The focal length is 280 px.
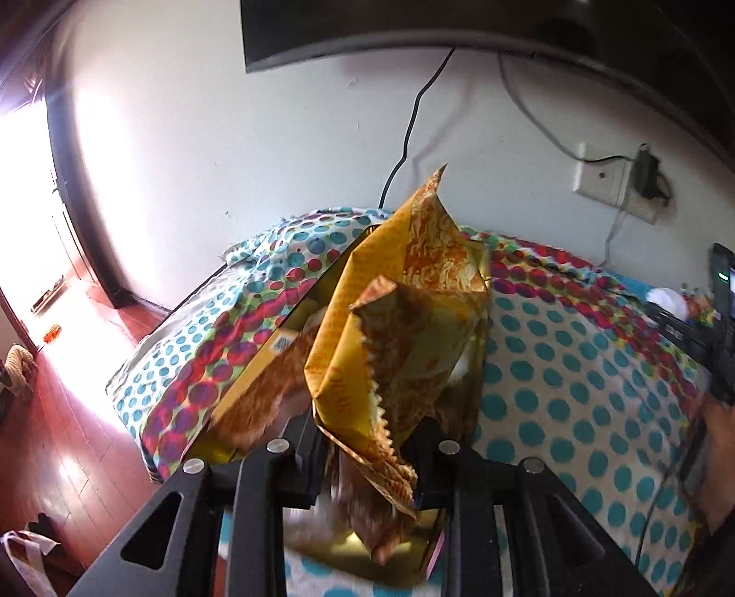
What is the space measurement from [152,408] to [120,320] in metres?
1.72

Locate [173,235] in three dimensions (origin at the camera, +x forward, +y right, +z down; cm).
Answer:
(77.5, -64.5, -27.5)

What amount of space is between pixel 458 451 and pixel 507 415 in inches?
6.43

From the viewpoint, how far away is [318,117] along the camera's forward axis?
1.308 ft

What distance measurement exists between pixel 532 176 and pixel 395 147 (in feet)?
0.73

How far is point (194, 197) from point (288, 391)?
2.396 feet

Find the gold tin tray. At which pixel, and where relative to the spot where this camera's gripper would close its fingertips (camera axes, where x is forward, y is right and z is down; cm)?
(294,316), offset (9.3, -5.5, -3.4)

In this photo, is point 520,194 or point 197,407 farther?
point 520,194

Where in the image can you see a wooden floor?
[59,413]

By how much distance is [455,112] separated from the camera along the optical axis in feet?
1.06

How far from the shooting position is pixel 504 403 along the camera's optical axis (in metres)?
0.21

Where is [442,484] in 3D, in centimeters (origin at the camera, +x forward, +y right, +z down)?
(6.3, 2.1, 4.5)

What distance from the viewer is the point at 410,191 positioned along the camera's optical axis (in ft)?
1.43

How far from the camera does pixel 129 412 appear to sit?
1.168ft

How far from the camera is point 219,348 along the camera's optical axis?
0.892 ft

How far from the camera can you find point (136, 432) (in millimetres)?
330

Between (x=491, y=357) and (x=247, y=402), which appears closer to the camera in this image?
(x=247, y=402)

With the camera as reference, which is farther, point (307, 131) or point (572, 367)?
point (307, 131)

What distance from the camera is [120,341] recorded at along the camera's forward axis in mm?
1172

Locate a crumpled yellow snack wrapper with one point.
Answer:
(404, 330)

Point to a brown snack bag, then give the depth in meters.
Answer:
[257,404], 0.152 meters
